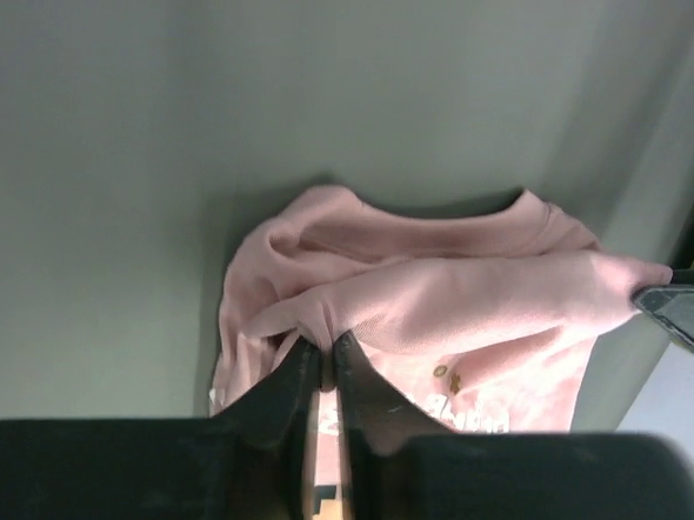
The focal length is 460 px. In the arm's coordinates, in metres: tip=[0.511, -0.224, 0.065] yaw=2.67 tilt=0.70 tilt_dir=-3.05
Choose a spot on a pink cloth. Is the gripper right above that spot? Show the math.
Pink cloth: at (435, 295)
Going straight down, the gripper lands at: (289, 310)
Offset right in the image ≈ 0.051 m
Offset up in the image ≈ 0.000 m
Image right, in the arm's axes = (cos(yaw), sin(yaw)) = (cos(2.67), sin(2.67)) = (-0.891, 0.454)
Image up, in the arm's axes = (-sin(yaw), cos(yaw)) = (-0.454, -0.891)
Move = offset right · image right + offset up · image up = 0.051 · (-0.891, 0.454) + 0.000 · (-0.454, -0.891) = (-0.045, 0.023) m
Goal = tip + move = (0.511, -0.224) + (-0.045, 0.023) = (0.466, -0.201) m
Distance to move = √((-0.045)² + 0.023²) = 0.051 m
Lined up (within 0.02 m)? 0.051 ≥ 0.02, so no
